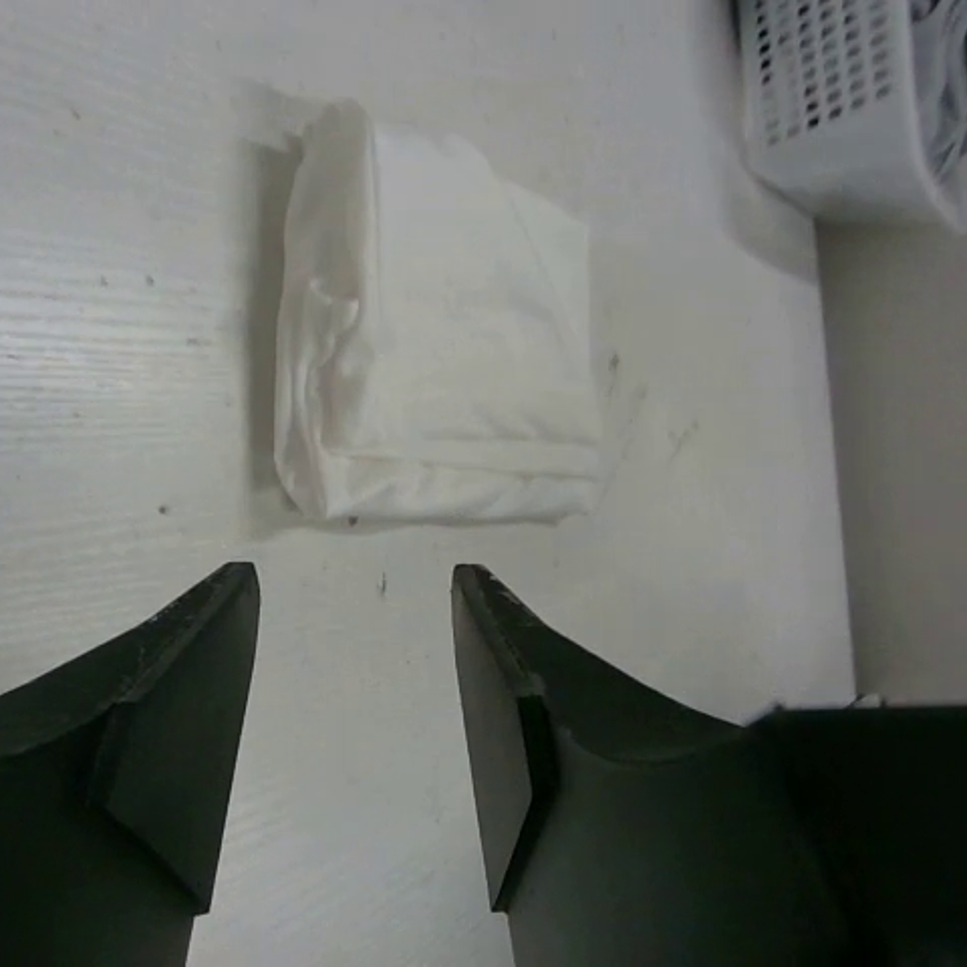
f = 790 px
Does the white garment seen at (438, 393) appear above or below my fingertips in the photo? In the photo, the white garment seen at (438, 393) is above the fingertips.
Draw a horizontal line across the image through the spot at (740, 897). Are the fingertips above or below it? In the image, the fingertips are above the spot at (740, 897).
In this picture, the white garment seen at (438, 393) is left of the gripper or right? From what I can see, right.
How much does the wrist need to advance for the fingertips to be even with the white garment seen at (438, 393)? It's 112 millimeters.
